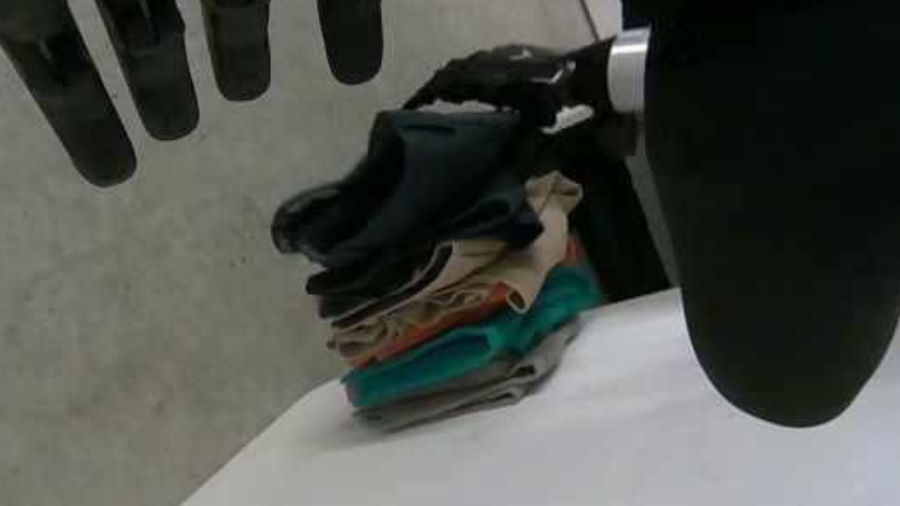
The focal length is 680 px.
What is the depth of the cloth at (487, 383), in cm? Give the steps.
True span ≈ 19.0 cm
Opposite edges: (384, 429), (565, 349)
Apparent span = √((565 - 384)² + (429 - 349)²) = 198 px
Depth = focal length × true span / apparent span = 680 × 19.0 / 198 = 65.3 cm
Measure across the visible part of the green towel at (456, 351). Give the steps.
True span ≈ 26.9 cm
Opposite edges: (353, 404), (591, 283)
Apparent span = √((591 - 353)² + (404 - 283)²) = 267 px
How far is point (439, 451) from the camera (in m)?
0.58
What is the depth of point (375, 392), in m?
0.67
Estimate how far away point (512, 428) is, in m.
0.56
